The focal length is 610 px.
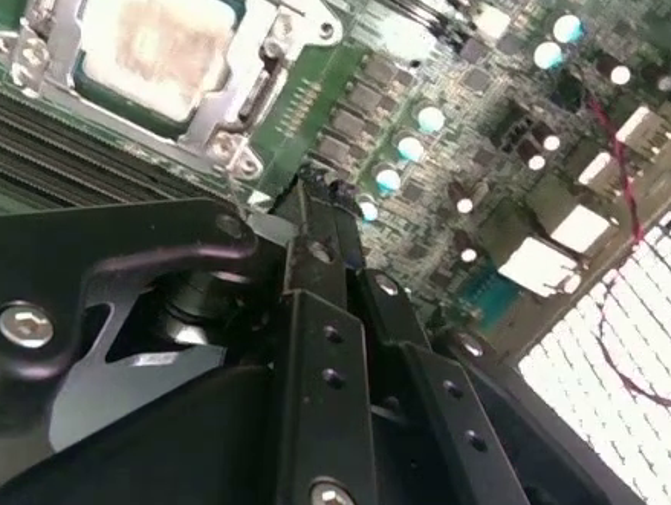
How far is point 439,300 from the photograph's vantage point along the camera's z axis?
0.260 metres

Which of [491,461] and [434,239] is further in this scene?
[434,239]

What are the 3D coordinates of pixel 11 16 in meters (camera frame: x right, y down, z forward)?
(-0.106, -0.077, 0.187)

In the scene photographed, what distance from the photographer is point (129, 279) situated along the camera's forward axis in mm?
88

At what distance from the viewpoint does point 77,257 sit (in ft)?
0.263

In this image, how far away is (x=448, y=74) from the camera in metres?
0.208

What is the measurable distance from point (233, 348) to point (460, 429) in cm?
4.4

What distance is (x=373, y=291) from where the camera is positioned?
4.83 inches

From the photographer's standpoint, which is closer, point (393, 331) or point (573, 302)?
point (393, 331)

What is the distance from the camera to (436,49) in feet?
0.667

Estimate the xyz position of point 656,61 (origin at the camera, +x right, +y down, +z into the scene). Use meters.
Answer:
(0.106, -0.063, 0.210)

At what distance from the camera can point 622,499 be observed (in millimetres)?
95

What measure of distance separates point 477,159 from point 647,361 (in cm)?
8.6

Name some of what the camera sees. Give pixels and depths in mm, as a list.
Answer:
- cpu (158, 31): 186 mm

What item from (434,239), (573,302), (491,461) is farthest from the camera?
(434,239)

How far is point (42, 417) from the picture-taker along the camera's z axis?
6.7cm

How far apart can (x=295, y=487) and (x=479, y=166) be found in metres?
0.183

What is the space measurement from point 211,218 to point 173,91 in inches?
4.17
